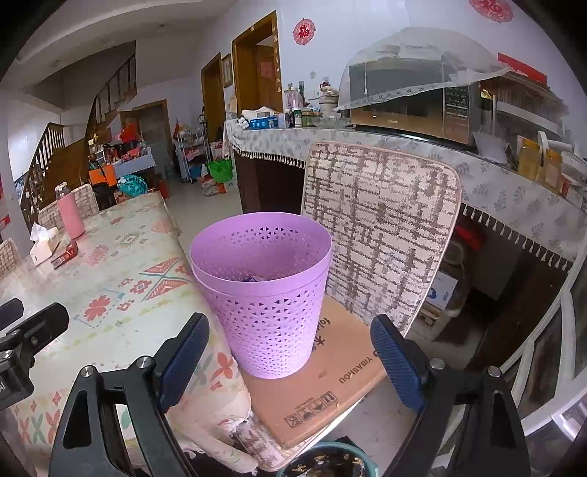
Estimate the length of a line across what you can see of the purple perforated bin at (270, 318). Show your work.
Actual size ≈ 17.2 cm
Opposite edges: (196, 279), (321, 304)
Size in pixels = √((321 − 196)² + (304 − 279)²) = 127 px
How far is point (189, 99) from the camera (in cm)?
372.3
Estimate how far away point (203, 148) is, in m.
3.623
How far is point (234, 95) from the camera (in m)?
2.313
